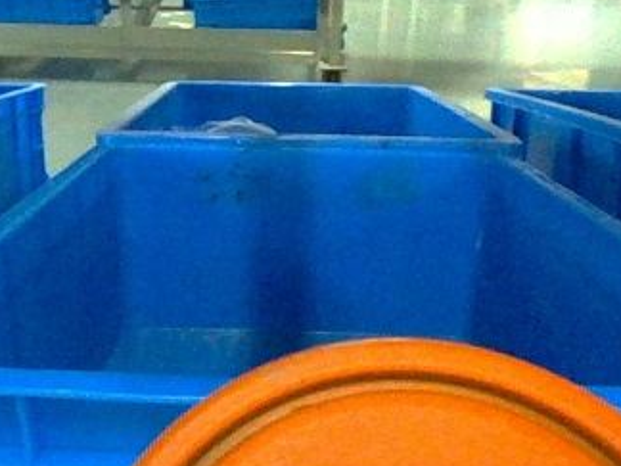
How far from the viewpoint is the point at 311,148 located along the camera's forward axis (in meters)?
0.61

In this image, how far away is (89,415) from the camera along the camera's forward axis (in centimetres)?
21.0

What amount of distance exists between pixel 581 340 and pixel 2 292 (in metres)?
0.29

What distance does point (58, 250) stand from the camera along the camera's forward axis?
0.44 m

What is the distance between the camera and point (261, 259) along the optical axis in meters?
0.63

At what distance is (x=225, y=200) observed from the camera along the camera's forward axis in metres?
0.62

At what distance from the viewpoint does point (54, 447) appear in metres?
0.21

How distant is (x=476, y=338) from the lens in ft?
2.06

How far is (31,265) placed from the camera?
0.39 meters

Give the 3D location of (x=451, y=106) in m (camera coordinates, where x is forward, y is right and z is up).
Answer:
(0.875, 0.152, 0.136)

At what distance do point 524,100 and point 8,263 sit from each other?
0.72m

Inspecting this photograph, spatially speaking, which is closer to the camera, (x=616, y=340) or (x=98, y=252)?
(x=616, y=340)

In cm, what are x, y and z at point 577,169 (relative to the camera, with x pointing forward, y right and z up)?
(79.6, 26.4, 6.0)

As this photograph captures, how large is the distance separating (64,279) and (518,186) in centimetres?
31.5

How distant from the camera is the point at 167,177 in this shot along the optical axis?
0.61 meters

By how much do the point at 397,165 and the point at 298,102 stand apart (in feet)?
1.54

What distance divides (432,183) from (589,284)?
0.22 meters

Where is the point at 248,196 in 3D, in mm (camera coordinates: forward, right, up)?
(617, -50, 28)

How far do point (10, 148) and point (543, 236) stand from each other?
0.66 m
